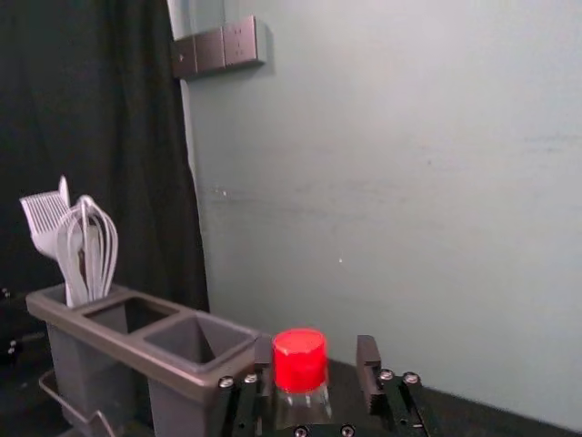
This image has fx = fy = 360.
> Could you figure out which of the spot at 90,289 and the spot at 14,369 is farther away?
The spot at 14,369.
> What's the z-distance of the spot at 41,229 from the camera in centimetres?
29.0 cm.
> Tell me which of the spot at 156,171 and the spot at 446,374 sits nearer to the lens.
The spot at 446,374.
> How far away does the spot at 537,414 sit from the point where this was shot in centimetres?
64.0 cm.
